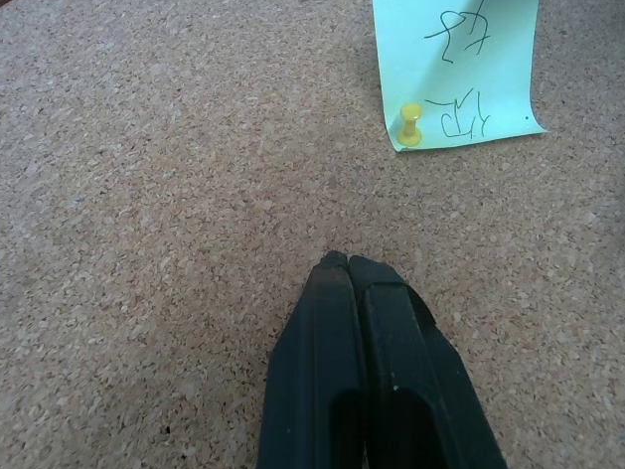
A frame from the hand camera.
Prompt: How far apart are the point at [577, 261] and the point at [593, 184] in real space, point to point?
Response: The actual distance between the point at [577, 261] and the point at [593, 184] is close to 1.2 inches.

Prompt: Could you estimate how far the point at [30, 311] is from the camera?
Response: Along the camera's viewing axis, the point at [30, 311] is 3.9 inches out.

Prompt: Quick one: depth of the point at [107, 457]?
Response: The camera is separated from the point at [107, 457] by 3.3 inches.

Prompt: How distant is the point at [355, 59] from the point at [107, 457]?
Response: Going straight from the point at [107, 457] to the point at [355, 59] covers 5.7 inches.

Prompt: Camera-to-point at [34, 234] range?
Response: The picture puts the point at [34, 234] at a depth of 4.4 inches.

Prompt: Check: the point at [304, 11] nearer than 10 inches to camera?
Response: Yes.

